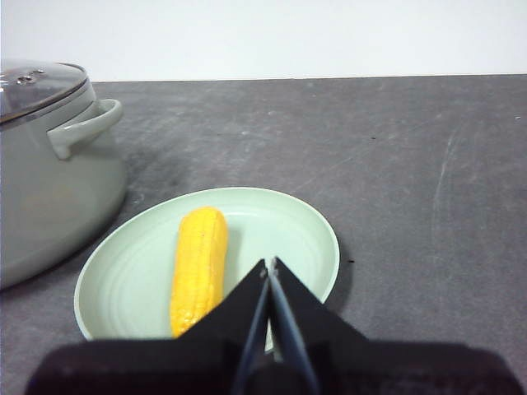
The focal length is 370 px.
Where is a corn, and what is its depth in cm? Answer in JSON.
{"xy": [202, 240], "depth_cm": 29.0}
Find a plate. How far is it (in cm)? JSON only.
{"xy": [125, 279], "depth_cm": 30.7}
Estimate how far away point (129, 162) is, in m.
0.515
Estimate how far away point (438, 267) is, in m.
0.294
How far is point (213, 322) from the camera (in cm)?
8.6
